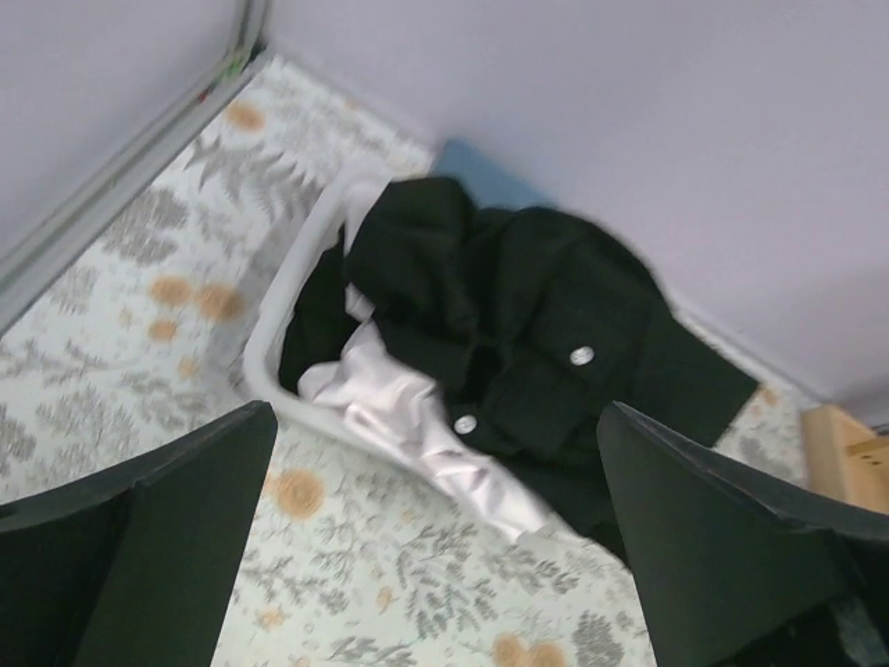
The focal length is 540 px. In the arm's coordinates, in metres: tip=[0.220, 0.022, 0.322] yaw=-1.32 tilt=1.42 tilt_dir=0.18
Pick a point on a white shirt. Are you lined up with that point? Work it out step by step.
White shirt: pixel (402, 418)
Spot straight below the gripper: (245, 559)
Offset right in the picture ~ 0.062 m
Offset up in the picture ~ 0.073 m
Picture right, in the arm's axes = (cos(yaw), sin(yaw)) = (cos(-1.32), sin(-1.32)) = (0.248, -0.969)
Picture up, in the arm's axes = (-sin(yaw), cos(yaw)) = (0.969, 0.248)
Move = offset right * picture right + offset up * picture up = 0.062 * (0.248, -0.969) + 0.073 * (0.969, 0.248) = (0.086, -0.042) m
New position = tip + move = (0.220, 0.022) + (0.086, -0.042) = (0.306, -0.020) m
Distance to move = sqrt(0.086**2 + (-0.042)**2) = 0.096 m
Lined up (within 0.02 m)? 0.096 >= 0.02, so no
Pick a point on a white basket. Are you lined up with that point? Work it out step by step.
White basket: pixel (284, 300)
Spot straight below the gripper: (245, 559)
Offset right in the picture ~ -0.018 m (measured parallel to the ground, though from here the point appears right of the landing spot)
Offset up in the picture ~ 0.162 m
Picture right, in the arm's axes = (cos(yaw), sin(yaw)) = (cos(-1.32), sin(-1.32)) = (0.248, -0.969)
Picture up, in the arm's axes = (-sin(yaw), cos(yaw)) = (0.969, 0.248)
Move = offset right * picture right + offset up * picture up = -0.018 * (0.248, -0.969) + 0.162 * (0.969, 0.248) = (0.153, 0.058) m
New position = tip + move = (0.220, 0.022) + (0.153, 0.058) = (0.373, 0.080) m
Distance to move = sqrt(0.153**2 + 0.058**2) = 0.164 m
Lined up (within 0.02 m)? 0.164 >= 0.02, so no
